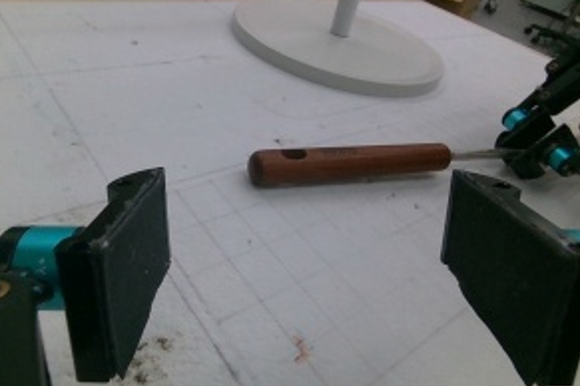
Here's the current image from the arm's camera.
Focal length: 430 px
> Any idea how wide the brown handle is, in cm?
approx. 1.8 centimeters
